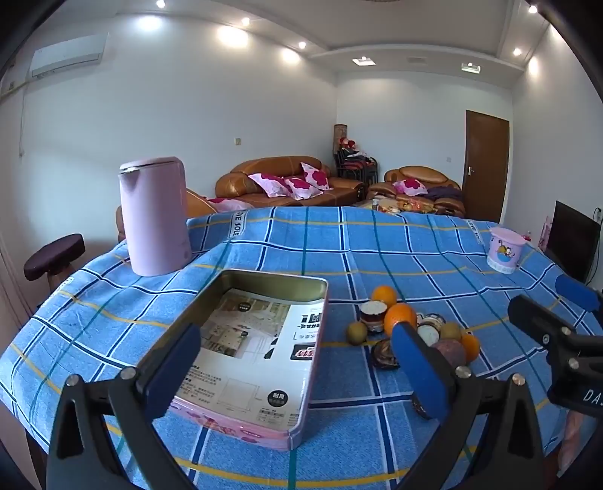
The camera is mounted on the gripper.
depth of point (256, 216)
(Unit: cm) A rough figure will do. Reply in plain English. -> Along the camera's viewing axis, point (256, 216) is 51 cm out.
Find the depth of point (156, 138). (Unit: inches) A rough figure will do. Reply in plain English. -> The distance between the lens and point (156, 138) is 69 in.
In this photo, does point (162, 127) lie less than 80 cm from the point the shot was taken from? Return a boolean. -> false
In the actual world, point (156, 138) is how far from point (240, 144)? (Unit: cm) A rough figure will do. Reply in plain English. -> The direct distance between point (156, 138) and point (240, 144) works out to 110 cm.
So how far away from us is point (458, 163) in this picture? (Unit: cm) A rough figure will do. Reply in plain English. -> Point (458, 163) sits 308 cm from the camera.
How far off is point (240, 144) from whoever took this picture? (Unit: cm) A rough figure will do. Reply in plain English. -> From the lens, point (240, 144) is about 258 cm away.
